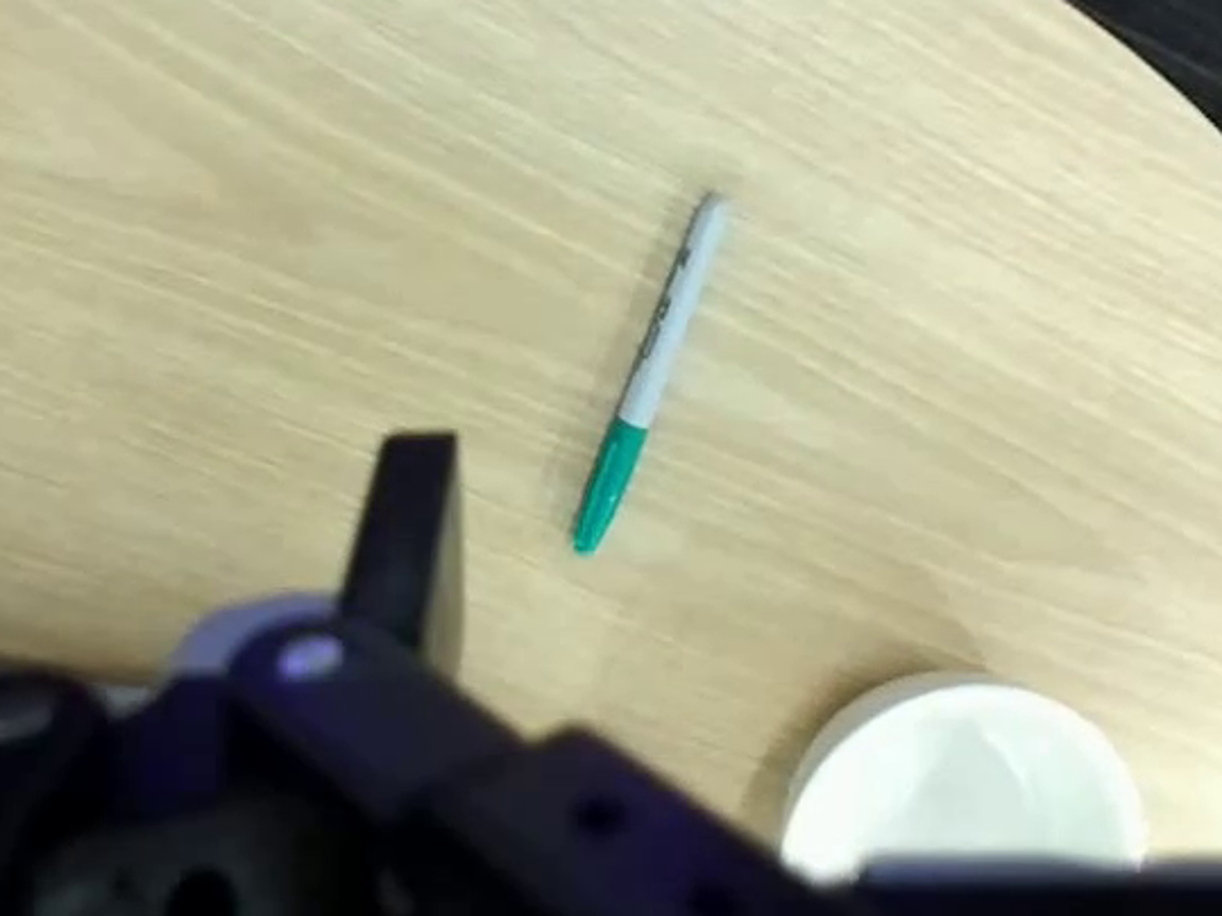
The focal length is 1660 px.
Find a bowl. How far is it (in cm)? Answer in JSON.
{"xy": [964, 776], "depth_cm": 63.2}
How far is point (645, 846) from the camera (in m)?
0.09
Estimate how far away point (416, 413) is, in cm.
58.2
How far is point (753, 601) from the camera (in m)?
0.62
